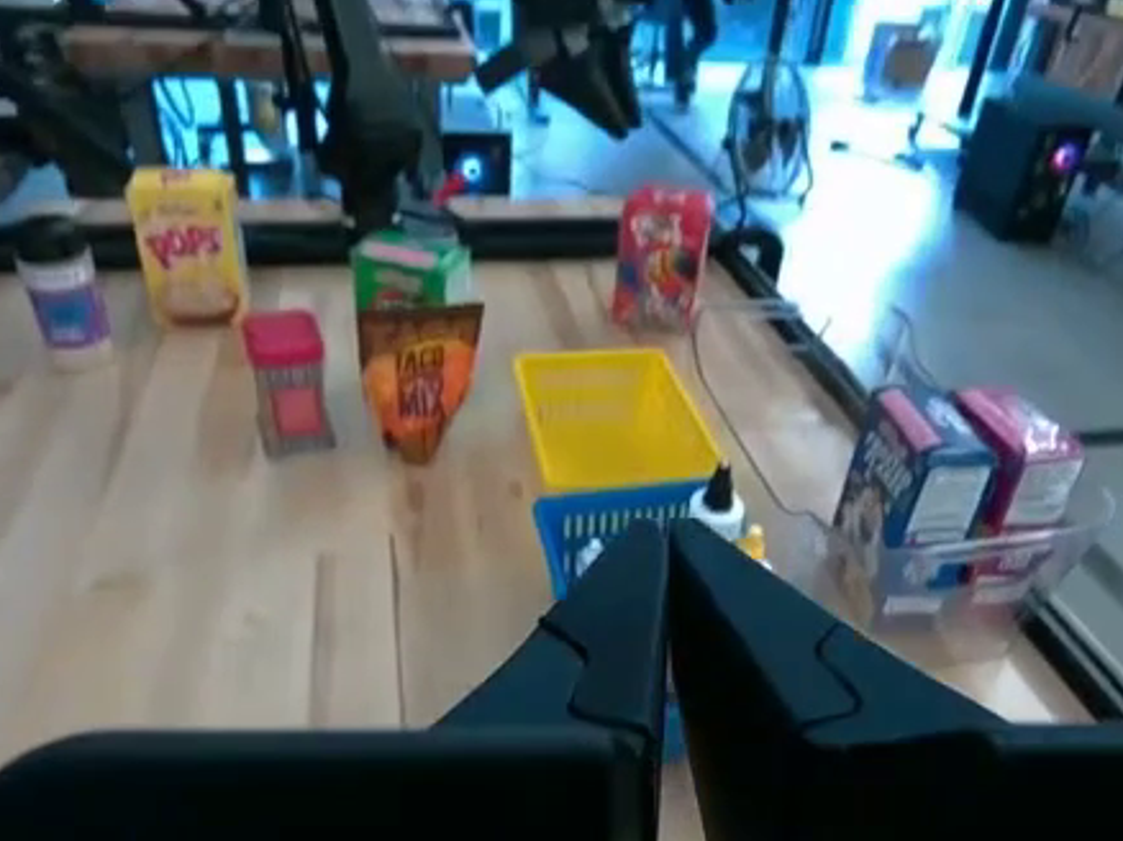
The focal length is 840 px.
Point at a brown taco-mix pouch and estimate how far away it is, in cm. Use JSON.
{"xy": [416, 344], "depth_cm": 53.9}
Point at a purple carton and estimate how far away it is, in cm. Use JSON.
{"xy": [924, 462], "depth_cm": 41.3}
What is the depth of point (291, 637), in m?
0.45
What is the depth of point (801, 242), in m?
3.13
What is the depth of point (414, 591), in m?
0.48
